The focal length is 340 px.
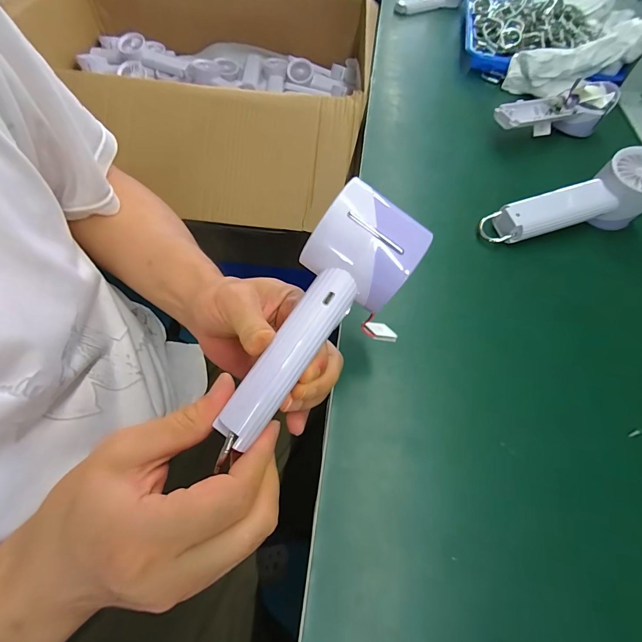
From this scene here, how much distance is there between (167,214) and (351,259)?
247mm

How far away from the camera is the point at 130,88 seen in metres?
0.531

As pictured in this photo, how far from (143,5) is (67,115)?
2.928 feet

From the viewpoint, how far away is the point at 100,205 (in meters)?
0.315

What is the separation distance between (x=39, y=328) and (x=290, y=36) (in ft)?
3.144

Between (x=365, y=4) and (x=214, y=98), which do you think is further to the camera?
(x=365, y=4)

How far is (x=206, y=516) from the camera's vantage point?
15.7 cm

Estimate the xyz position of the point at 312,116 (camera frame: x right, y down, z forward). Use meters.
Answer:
(-0.012, -0.306, 0.513)

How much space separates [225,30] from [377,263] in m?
1.014

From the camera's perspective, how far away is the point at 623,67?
0.532 m

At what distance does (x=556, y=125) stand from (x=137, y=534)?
2.085 feet

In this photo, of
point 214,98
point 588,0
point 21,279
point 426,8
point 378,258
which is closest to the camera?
point 378,258

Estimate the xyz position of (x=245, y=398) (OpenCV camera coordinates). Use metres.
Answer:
(-0.043, 0.044, 0.196)

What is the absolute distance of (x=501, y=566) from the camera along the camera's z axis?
22.0cm

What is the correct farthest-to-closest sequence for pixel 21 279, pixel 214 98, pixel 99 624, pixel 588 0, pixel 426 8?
pixel 426 8 → pixel 588 0 → pixel 214 98 → pixel 99 624 → pixel 21 279

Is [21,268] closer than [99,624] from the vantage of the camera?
Yes

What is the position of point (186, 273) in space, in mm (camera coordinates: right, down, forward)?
(-118, -41, 299)

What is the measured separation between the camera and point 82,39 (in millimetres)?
879

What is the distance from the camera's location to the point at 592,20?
0.600 m

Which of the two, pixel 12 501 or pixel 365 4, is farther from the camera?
pixel 365 4

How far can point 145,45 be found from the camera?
32.11 inches

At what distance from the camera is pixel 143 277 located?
0.309 meters

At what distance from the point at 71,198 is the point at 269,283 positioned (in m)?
0.203
